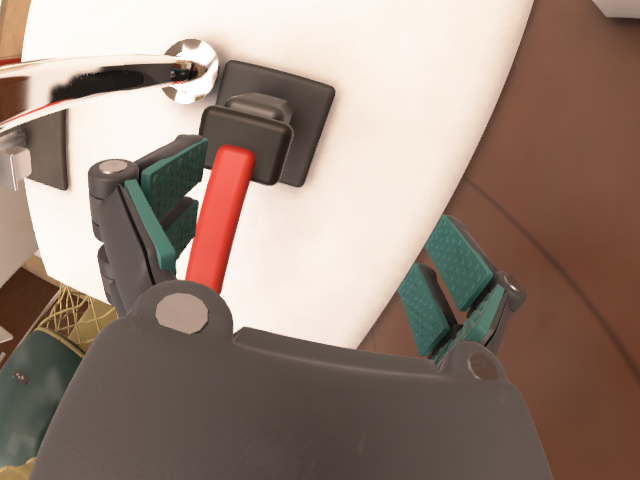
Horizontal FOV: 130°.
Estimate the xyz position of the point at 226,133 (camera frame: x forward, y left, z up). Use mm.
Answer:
(182, 66, 75)

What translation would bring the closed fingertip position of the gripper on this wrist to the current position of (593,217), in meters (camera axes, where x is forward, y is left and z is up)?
(0.002, -0.193, 0.008)

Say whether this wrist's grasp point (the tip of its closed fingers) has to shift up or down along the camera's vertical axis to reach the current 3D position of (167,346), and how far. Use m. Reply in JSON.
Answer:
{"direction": "down", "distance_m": 0.021}

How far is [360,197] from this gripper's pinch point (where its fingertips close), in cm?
21.5

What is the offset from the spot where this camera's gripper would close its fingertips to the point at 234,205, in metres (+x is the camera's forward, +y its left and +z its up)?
(0.059, 0.057, 0.017)

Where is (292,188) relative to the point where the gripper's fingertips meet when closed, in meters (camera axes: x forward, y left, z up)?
(0.199, 0.030, 0.053)

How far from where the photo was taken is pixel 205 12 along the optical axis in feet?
0.702

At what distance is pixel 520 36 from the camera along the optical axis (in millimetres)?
213

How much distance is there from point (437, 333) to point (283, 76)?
259 millimetres

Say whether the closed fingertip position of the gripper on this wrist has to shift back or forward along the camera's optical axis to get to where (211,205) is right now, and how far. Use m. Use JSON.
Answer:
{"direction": "forward", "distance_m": 0.056}

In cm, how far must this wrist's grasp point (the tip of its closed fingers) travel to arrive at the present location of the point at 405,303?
6.2

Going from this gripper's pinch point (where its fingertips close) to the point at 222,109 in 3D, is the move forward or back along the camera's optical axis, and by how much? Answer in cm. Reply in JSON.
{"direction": "forward", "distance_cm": 4.7}

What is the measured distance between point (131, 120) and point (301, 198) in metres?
0.241

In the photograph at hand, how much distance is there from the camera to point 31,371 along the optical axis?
414 millimetres

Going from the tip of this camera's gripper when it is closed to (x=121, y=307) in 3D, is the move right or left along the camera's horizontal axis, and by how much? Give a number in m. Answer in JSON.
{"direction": "left", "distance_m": 0.058}

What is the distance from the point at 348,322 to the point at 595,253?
1.234 ft

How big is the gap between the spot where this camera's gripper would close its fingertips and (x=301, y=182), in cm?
18.9

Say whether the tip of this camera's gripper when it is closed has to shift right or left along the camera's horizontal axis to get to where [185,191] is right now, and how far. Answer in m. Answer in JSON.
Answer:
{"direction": "left", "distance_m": 0.051}

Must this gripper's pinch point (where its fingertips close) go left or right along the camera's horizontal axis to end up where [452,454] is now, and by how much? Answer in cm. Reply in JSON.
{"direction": "right", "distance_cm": 2.0}

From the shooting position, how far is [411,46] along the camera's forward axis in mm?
238
